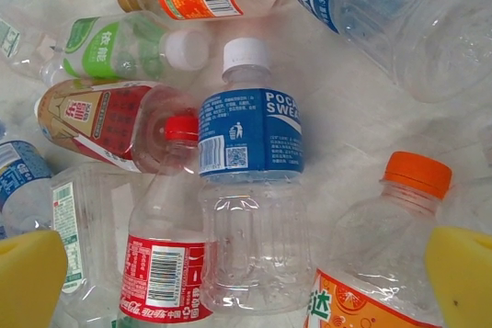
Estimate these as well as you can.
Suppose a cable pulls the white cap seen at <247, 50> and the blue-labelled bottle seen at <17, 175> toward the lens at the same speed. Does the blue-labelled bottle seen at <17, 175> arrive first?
no
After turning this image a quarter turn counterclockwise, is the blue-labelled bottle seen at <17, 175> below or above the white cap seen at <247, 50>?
below
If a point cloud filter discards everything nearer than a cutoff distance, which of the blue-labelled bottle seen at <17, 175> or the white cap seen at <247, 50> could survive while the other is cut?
the blue-labelled bottle
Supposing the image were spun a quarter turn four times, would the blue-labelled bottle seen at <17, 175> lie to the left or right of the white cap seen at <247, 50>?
left
